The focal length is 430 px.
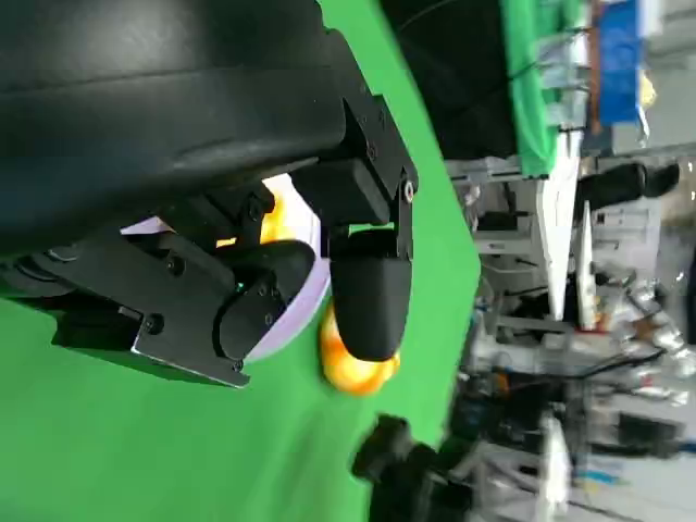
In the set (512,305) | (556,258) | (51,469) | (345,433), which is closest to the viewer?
(51,469)

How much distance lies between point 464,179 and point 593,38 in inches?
16.00

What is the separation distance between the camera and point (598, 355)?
233.4 cm

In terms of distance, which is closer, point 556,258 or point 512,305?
point 556,258

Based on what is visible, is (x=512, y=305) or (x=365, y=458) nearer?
(x=365, y=458)

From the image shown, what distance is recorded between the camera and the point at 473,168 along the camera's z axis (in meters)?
1.081

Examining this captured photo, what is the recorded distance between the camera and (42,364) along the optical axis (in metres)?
0.210

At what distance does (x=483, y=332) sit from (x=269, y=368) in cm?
279.9

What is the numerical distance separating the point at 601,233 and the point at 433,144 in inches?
194.61

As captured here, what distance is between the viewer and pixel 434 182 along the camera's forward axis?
630 mm

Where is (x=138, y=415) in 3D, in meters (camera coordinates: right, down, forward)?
(-0.127, 0.091, 0.252)

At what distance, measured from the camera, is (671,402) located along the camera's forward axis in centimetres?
222.8

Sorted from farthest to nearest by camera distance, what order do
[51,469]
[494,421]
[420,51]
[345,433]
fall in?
[494,421] → [420,51] → [345,433] → [51,469]

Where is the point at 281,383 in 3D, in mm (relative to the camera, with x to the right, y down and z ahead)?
(-60, 100, 355)

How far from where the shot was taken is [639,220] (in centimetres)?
458.2

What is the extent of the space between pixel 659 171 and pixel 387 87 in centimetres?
295.1

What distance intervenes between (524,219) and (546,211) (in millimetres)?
2507

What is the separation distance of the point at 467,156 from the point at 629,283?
1.906 m

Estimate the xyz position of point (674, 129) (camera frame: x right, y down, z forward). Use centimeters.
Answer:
(90.1, -37.4, 118.8)

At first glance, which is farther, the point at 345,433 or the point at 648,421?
the point at 648,421

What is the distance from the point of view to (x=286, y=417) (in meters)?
0.360

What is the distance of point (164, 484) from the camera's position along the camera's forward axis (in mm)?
265

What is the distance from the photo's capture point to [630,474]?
2.504m
